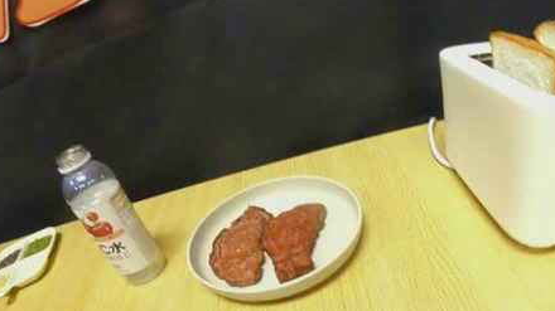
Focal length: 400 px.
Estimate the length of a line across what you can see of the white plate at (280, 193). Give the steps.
Physical span ≈ 19.6 cm
Opposite edges: (189, 268), (360, 211)
Span in pixels = √((360 − 189)² + (268 − 211)²) = 180 px
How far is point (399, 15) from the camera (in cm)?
49.2
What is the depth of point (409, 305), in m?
0.314
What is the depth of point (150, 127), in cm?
60.9
